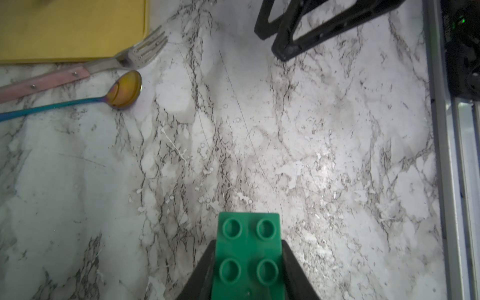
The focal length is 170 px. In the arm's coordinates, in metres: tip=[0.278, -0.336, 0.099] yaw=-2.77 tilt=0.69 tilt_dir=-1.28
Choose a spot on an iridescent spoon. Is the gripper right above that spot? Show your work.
Iridescent spoon: at (124, 93)
Spot straight below the gripper: (245, 247)
Gap right in the image ≈ -0.125 m
Gap up in the image ≈ 0.127 m
Image right, in the arm's axes = (cos(yaw), sin(yaw)) = (cos(-2.77), sin(-2.77)) = (-0.932, -0.363)
Image up, in the arm's axes = (-sin(yaw), cos(yaw)) = (0.363, -0.932)
Move = gap right * image right + gap up * image up = -0.125 * (-0.932, -0.363) + 0.127 * (0.363, -0.932) = (0.163, -0.073) m
New position = tip + move = (0.278, -0.336) + (0.163, -0.073) = (0.441, -0.409) m
Length of the move = sqrt(0.163^2 + (-0.073)^2) = 0.179 m
Lined up (within 0.02 m)? 0.179 >= 0.02, so no
